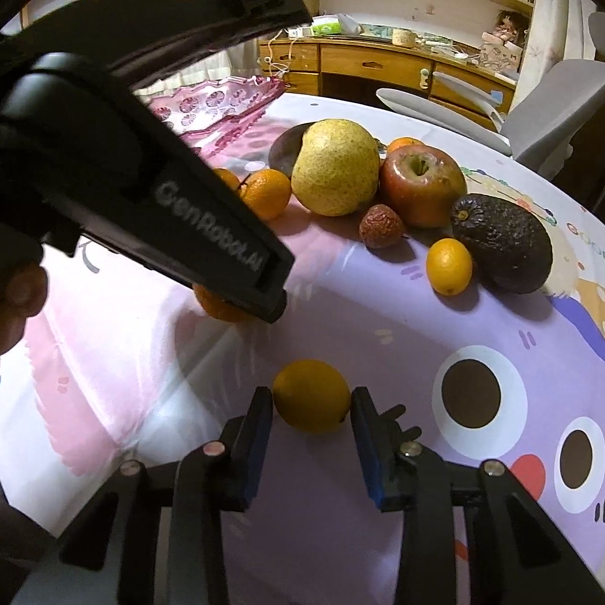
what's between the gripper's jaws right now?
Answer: a small round orange-yellow fruit
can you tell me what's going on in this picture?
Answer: a black two-jaw gripper is at a small round fruit on a table with a cartoon-print cover, with more fruit grouped behind it and a desk and chair in the background.
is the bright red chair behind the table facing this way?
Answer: the chair is grey, not red
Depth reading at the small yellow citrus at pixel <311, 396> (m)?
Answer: 0.112 metres
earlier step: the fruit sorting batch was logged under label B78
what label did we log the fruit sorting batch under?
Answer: the batch was logged under label B78.
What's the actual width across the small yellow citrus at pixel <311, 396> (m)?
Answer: 0.035 metres
